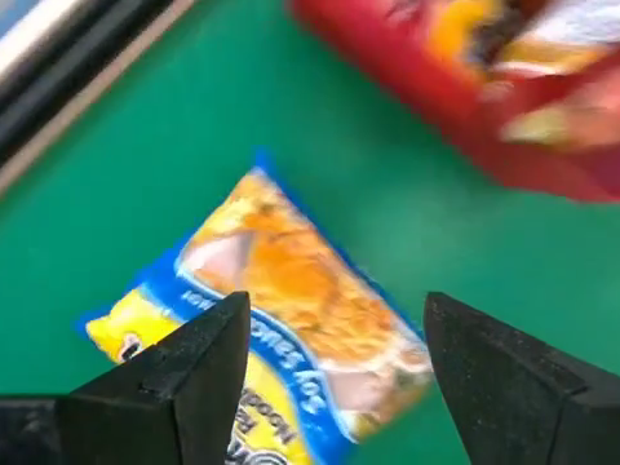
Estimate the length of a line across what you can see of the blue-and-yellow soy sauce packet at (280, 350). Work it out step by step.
Actual size ≈ 12.1 cm
Endpoints: (177, 245), (366, 437)
Apparent size = sqrt((366 - 177)^2 + (437 - 245)^2) = 269 px
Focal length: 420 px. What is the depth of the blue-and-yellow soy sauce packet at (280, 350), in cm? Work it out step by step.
Distance from the camera = focal length * actual size / apparent size = 420 * 12.1 / 269 = 18.9 cm
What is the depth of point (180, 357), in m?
0.070
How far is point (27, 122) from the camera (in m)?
0.189
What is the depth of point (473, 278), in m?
0.225
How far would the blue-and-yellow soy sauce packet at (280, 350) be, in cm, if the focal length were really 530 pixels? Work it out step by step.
Distance from the camera = focal length * actual size / apparent size = 530 * 12.1 / 269 = 23.8 cm
